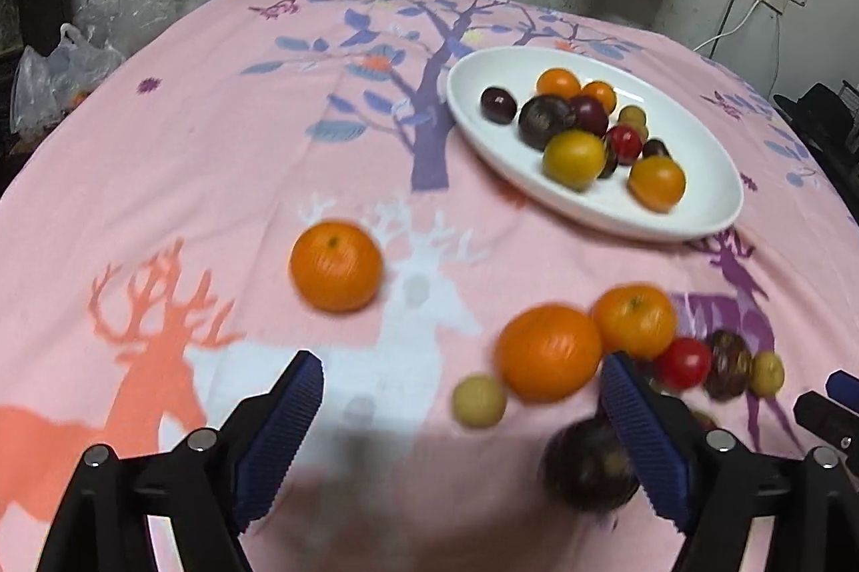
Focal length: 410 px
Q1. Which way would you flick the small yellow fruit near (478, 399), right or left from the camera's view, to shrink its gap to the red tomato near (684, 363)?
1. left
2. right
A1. 2

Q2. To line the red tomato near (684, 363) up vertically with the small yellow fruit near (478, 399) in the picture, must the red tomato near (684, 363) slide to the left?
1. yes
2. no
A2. 1

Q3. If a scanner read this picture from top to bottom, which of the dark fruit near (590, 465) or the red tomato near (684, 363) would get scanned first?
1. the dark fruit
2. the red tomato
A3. 2

